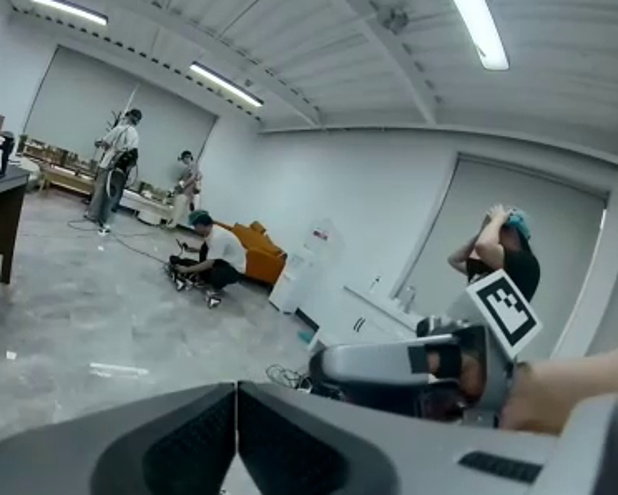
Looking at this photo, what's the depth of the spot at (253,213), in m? 4.519 m.
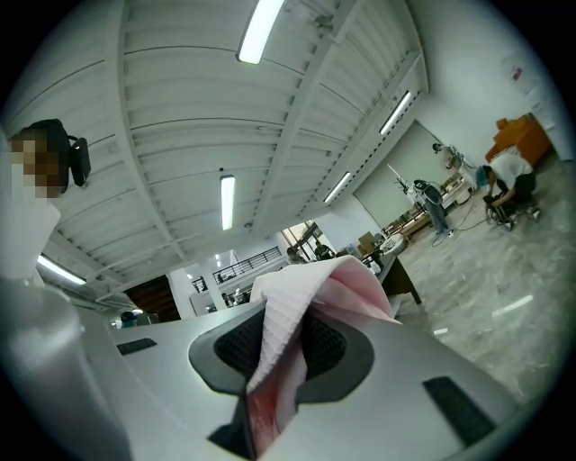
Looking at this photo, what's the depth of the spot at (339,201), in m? 4.676 m.
